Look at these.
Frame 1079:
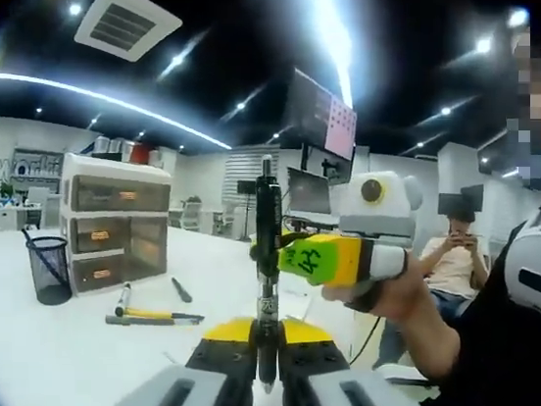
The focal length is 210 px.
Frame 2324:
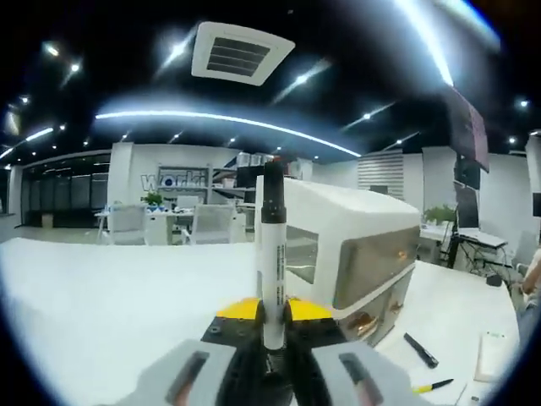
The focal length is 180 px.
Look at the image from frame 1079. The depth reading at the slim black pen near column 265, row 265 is 0.09 meters.
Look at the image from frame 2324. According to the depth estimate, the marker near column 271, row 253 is 0.09 meters from the camera.
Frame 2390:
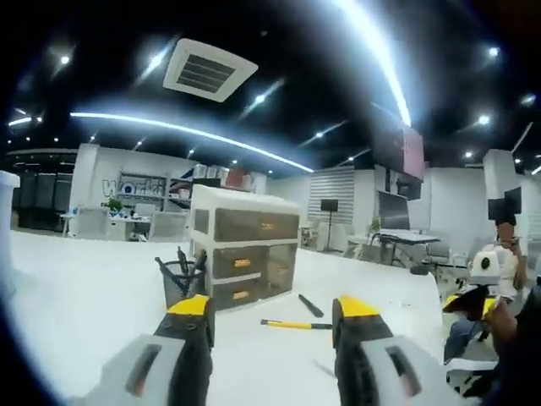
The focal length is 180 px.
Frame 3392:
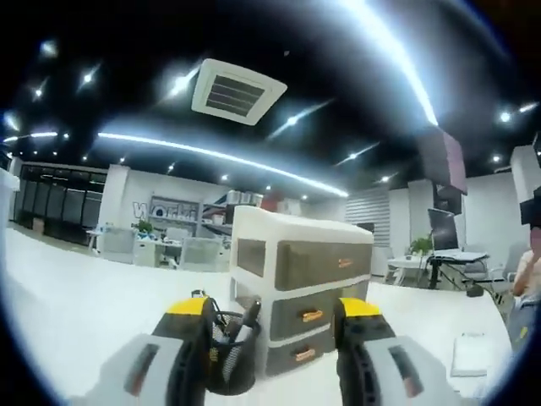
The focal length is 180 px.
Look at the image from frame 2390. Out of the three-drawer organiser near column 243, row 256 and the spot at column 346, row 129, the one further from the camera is the spot at column 346, row 129.
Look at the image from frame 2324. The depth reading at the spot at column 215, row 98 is 2.55 meters.
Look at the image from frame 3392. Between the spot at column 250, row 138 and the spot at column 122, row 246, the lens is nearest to the spot at column 122, row 246.
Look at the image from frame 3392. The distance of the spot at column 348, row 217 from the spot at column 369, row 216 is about 0.68 meters.
